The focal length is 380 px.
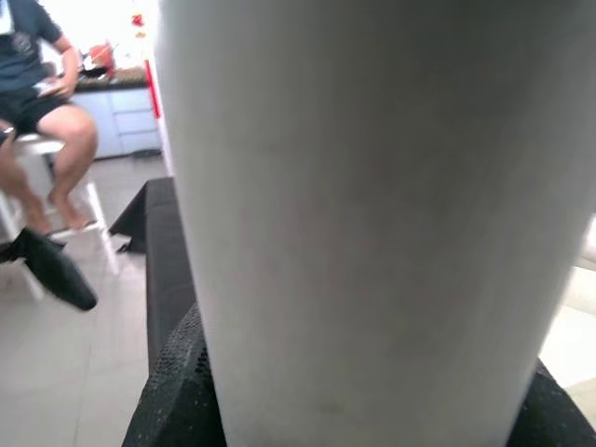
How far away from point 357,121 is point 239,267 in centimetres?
2.9

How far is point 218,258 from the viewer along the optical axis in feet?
0.207

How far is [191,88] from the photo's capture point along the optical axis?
0.058 meters

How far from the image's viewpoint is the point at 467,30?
0.153 feet

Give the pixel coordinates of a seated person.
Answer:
[36,103]

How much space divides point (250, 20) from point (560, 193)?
0.164ft

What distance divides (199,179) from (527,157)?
49 millimetres

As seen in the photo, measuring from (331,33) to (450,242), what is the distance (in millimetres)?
33

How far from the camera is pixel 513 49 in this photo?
1.87 inches

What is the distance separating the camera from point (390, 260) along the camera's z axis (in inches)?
2.13

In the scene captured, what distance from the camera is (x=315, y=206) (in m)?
0.055

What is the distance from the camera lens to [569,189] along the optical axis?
5.4cm

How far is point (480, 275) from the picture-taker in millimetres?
55

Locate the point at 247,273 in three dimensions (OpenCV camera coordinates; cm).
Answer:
(-0.8, 0.9, 6.0)

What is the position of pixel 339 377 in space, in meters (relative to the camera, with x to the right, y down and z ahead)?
(0.007, 0.025, 0.061)
